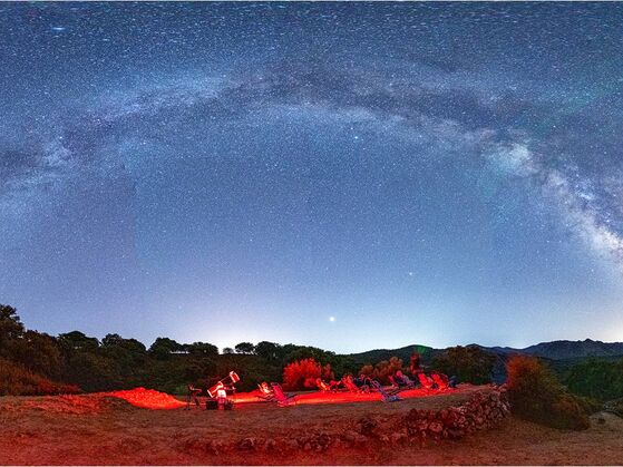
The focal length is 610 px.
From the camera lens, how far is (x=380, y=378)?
26.9m

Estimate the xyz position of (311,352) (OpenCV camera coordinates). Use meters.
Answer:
(0.01, 7.93, 40.26)

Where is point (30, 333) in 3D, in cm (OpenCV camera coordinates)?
(-1412, 505, 3075)

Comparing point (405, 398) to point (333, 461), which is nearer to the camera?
point (333, 461)

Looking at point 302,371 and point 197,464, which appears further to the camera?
point 302,371

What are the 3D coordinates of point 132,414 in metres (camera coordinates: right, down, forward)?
(-4.96, 5.00, 16.85)

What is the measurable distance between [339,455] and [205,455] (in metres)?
2.65

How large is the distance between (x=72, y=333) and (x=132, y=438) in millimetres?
36320

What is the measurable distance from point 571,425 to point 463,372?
1417 cm

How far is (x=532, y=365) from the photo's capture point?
1866 centimetres

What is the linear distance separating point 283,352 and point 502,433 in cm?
3461

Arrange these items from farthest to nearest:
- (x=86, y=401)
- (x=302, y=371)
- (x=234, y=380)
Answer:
(x=302, y=371), (x=234, y=380), (x=86, y=401)

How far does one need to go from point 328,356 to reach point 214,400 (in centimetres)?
2187

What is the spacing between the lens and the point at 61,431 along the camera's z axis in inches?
514

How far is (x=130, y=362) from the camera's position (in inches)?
1523

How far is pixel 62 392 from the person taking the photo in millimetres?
21543

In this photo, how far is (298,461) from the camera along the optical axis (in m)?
11.9

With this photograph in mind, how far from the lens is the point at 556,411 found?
17.5 meters

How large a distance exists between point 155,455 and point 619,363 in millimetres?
32542

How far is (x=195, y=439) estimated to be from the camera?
1249 centimetres

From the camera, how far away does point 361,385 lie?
22871mm

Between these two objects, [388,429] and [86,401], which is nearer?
[388,429]

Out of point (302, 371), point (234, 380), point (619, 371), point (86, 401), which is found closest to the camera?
point (86, 401)
